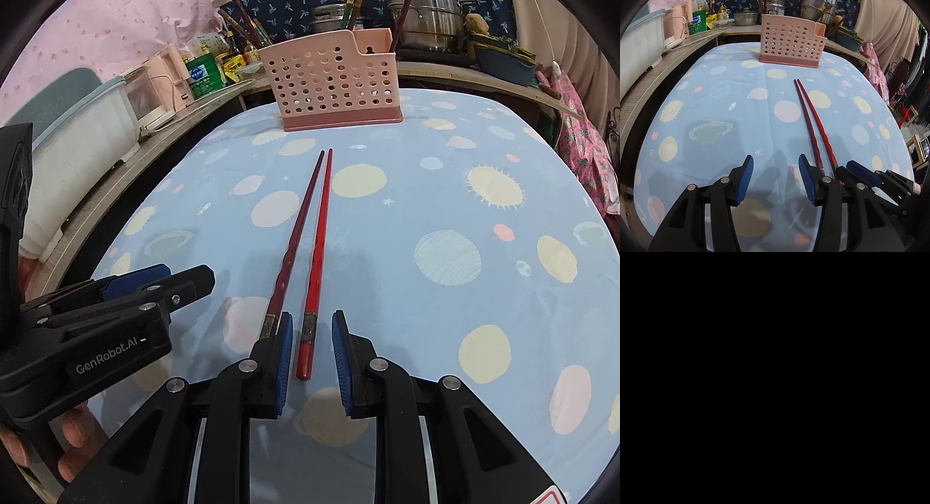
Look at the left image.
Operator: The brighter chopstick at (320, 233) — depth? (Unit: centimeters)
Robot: around 18.2 centimeters
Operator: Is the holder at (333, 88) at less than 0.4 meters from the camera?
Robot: yes
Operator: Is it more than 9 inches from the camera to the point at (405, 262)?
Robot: no
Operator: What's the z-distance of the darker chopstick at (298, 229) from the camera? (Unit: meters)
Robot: around 0.190 meters
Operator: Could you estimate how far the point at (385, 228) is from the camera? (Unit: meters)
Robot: around 0.172 meters
